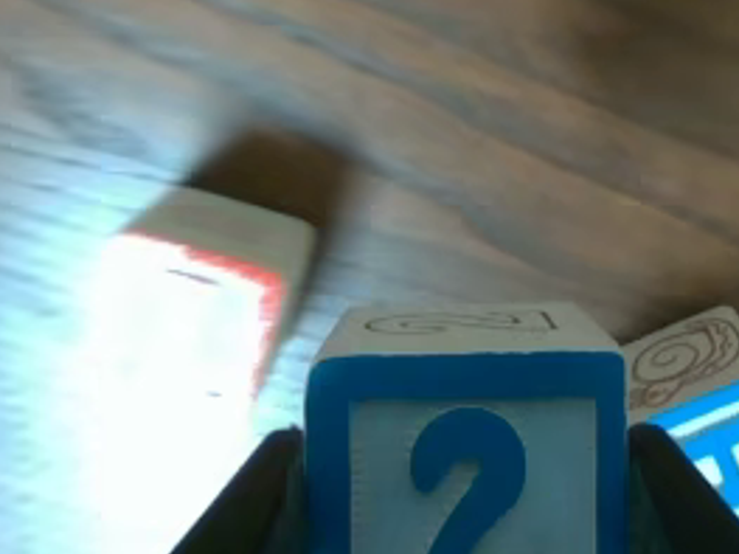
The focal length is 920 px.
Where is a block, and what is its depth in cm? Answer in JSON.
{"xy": [465, 395], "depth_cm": 8.1}
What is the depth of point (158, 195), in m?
0.183
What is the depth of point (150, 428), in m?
0.195
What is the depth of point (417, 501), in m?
0.081
